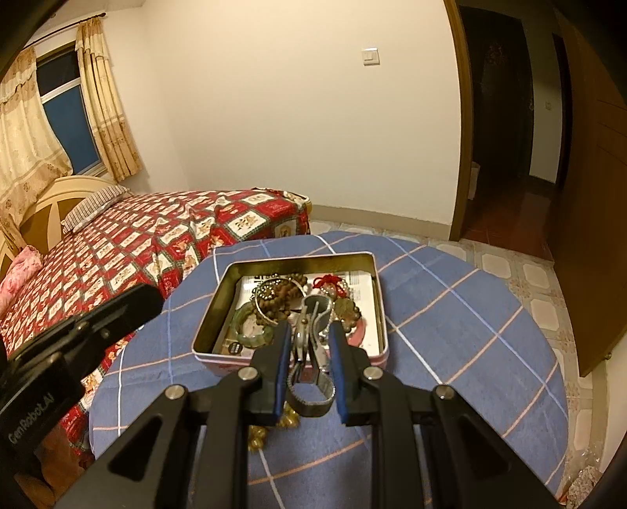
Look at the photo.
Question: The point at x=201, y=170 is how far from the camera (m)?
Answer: It's roughly 1.949 m from the lens.

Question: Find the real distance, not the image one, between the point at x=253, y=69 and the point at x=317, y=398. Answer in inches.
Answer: Approximately 66.8 in.

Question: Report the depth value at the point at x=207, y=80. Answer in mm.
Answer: It's 1277 mm away.

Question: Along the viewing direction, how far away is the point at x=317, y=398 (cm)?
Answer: Looks like 21.1 cm.

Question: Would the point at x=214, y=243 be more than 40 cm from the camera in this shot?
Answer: Yes.

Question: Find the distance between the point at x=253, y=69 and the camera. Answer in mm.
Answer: Roughly 1118 mm.

